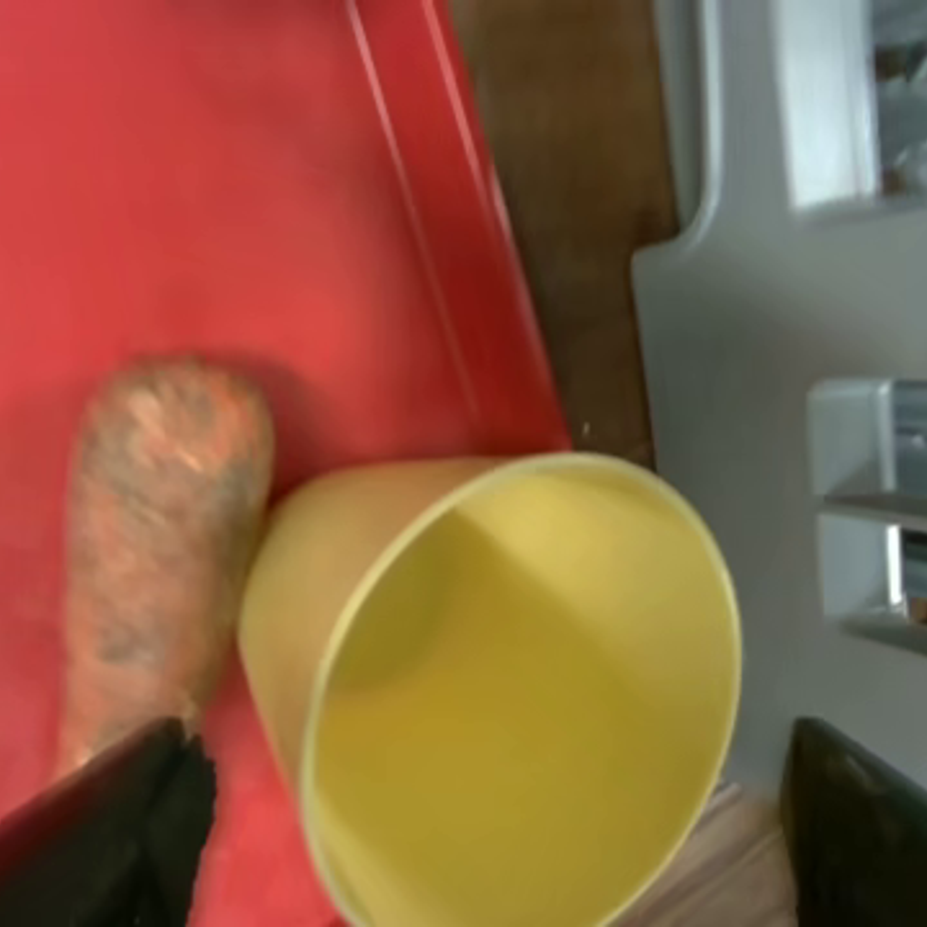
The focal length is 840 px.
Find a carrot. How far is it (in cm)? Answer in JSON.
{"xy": [171, 454], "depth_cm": 13.8}
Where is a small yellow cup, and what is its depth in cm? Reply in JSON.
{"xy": [490, 621], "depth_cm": 18.4}
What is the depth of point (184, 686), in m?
0.154
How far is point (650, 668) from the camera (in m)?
0.153
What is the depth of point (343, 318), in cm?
18.6
